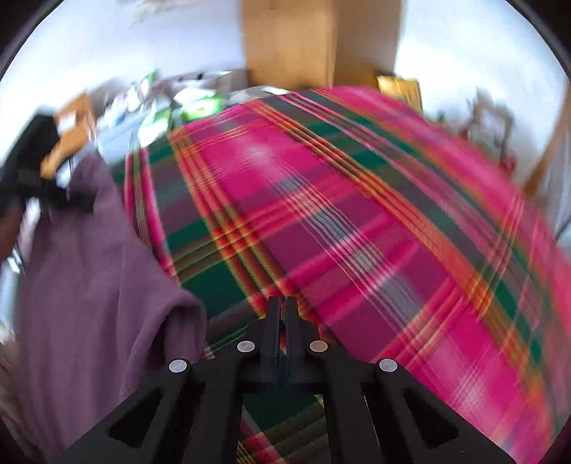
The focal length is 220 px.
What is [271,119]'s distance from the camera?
0.271m

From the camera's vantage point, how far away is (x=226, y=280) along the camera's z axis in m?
0.143

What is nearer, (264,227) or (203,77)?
(264,227)

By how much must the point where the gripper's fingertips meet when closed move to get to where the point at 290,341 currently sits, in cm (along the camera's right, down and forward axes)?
(0.1, 0.2, -4.7)

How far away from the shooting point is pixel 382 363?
6.4 cm

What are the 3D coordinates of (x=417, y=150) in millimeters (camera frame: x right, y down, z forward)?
(174, -124, 232)

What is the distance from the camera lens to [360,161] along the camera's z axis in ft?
0.693

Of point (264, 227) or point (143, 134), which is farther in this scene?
point (143, 134)

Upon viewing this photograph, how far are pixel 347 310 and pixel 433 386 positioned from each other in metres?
0.082

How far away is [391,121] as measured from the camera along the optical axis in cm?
27.8

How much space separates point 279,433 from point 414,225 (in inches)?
7.15

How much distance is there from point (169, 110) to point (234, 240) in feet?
2.211

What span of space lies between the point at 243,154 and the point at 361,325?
0.202m

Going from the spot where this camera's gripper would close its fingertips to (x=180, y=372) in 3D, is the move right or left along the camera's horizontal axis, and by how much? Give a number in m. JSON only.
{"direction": "left", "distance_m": 0.037}

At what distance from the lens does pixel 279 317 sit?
0.099 m

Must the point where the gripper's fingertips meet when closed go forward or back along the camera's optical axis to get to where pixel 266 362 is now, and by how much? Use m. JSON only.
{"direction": "back", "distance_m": 0.058}

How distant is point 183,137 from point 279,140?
14.2 cm

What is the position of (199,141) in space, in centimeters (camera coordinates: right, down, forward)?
(-11.2, -13.5, 25.1)

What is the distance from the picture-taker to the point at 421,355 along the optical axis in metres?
0.108

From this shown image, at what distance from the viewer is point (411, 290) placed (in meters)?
0.133

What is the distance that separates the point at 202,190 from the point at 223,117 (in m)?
0.173

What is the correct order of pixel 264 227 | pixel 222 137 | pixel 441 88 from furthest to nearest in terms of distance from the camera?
1. pixel 441 88
2. pixel 222 137
3. pixel 264 227

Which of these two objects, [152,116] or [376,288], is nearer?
[376,288]

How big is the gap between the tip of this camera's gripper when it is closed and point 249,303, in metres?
0.024

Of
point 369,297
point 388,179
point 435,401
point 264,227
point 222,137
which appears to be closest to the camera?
point 435,401

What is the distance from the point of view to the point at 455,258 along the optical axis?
0.144 meters

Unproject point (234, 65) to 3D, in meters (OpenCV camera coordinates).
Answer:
(-0.356, -1.250, 1.127)
